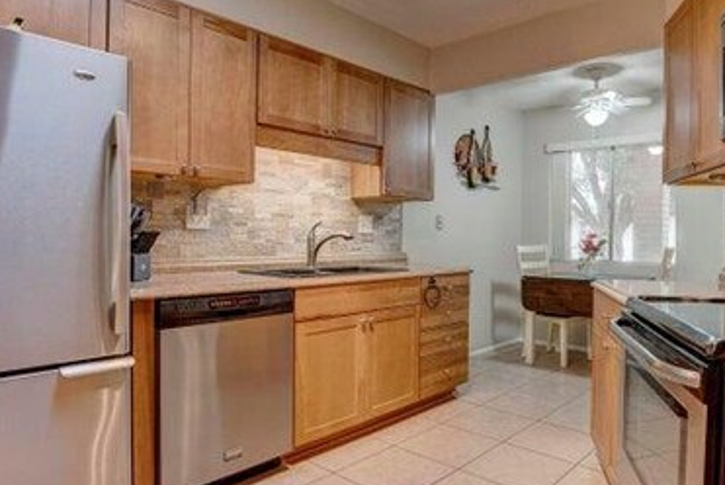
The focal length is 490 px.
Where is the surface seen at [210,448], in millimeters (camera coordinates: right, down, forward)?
(-619, 860, 2162)

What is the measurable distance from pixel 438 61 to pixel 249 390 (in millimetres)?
2710

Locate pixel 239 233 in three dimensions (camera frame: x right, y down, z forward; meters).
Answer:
(-0.68, -0.05, 2.91)

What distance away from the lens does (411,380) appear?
303 cm

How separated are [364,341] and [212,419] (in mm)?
901

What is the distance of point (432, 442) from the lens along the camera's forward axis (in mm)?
2677

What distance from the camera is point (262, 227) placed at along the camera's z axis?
3029mm

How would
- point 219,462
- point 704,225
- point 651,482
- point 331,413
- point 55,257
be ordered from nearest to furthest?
1. point 651,482
2. point 55,257
3. point 219,462
4. point 331,413
5. point 704,225

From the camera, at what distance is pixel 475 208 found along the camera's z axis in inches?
181

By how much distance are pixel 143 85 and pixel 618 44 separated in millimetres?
2542

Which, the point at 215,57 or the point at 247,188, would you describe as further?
the point at 247,188

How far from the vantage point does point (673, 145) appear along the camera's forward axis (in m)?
2.10

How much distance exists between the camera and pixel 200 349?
2.12m

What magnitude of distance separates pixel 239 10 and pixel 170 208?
43.4 inches

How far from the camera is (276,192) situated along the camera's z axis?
309cm

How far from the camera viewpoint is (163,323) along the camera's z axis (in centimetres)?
202

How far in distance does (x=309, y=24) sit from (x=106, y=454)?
2432 millimetres

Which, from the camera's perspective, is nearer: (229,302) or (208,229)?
(229,302)

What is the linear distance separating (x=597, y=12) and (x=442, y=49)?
3.81ft

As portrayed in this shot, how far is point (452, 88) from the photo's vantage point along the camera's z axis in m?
3.64

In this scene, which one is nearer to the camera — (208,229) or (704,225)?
(208,229)

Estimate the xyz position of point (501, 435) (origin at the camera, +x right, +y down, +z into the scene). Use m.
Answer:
(0.80, 1.09, 2.73)

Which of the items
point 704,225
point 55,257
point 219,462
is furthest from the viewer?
point 704,225
